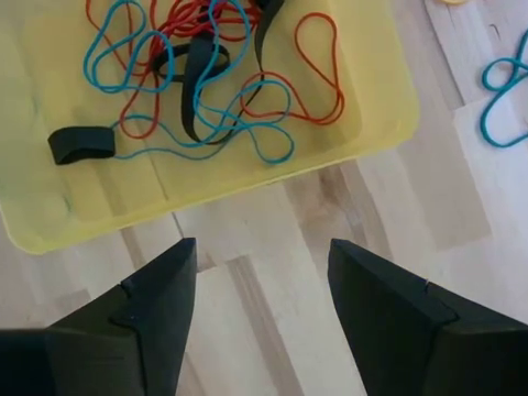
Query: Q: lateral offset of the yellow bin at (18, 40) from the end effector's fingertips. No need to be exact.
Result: left 0.18 metres
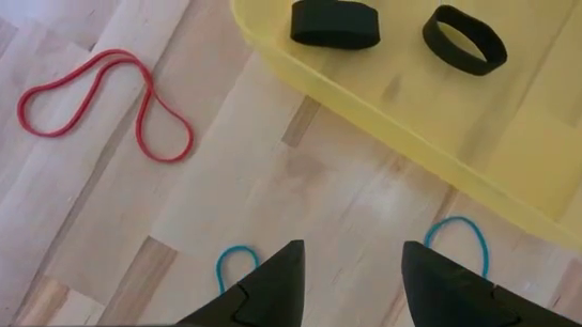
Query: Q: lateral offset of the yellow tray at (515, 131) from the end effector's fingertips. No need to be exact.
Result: right 0.12 metres
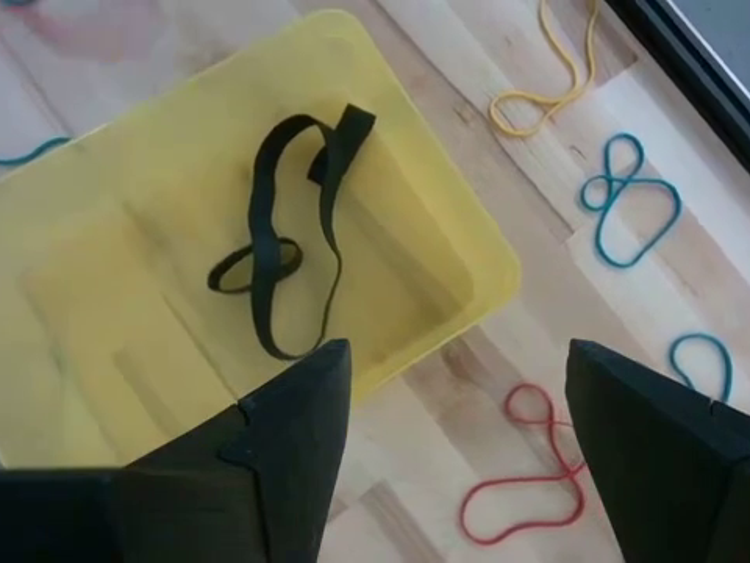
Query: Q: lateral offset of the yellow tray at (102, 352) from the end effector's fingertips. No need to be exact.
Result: left 0.20 metres
